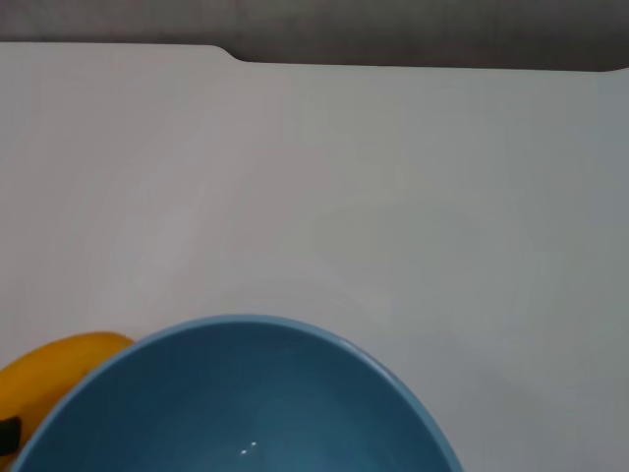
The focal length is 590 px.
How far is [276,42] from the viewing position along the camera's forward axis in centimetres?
57.8

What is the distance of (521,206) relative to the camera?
0.385 metres

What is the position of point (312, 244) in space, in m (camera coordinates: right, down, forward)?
(-0.006, 0.005, 0.391)

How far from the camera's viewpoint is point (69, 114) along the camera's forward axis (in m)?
0.545

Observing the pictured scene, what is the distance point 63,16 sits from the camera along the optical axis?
2.128ft

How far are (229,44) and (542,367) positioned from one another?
438 mm

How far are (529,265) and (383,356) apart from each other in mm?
105

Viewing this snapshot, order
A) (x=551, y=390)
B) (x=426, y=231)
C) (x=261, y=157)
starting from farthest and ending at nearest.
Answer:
(x=261, y=157) → (x=426, y=231) → (x=551, y=390)

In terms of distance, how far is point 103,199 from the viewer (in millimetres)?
454

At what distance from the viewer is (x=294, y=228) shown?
40.2 cm

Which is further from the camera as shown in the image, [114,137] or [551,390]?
[114,137]

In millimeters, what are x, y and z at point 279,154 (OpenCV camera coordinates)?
(-32, -63, 454)

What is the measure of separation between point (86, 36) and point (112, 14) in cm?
5.7

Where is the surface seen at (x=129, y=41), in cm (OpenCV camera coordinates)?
(-20.5, -20.9, 64.2)

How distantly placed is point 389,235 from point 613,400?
15.6 cm

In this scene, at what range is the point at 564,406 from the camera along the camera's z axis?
0.303 metres

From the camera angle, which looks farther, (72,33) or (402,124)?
(72,33)

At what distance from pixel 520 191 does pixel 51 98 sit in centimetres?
43.9

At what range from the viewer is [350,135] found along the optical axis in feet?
1.493

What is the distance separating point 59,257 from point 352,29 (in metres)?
0.314

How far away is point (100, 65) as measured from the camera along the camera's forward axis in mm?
599

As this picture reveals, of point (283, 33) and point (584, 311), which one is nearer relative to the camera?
point (584, 311)

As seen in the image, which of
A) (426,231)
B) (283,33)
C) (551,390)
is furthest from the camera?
(283,33)
